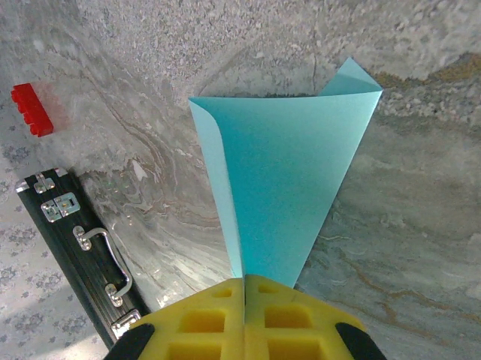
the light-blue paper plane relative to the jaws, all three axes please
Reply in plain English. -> Should be 1.3 cm to the right, 3.5 cm up and 3.2 cm forward.
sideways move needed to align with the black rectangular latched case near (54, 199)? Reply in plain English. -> From here, 24.8 cm to the left.
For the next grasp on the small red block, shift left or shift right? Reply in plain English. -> That's left.
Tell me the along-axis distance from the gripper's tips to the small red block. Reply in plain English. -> It's 31.8 cm.
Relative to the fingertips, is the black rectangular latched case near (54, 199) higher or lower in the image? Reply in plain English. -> The black rectangular latched case near (54, 199) is higher in the image.
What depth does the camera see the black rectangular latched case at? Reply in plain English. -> It's about 38.6 cm away.
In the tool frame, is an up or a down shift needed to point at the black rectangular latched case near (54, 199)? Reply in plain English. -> For pointing at the black rectangular latched case near (54, 199), the required vertical shift in the gripper's own frame is down.
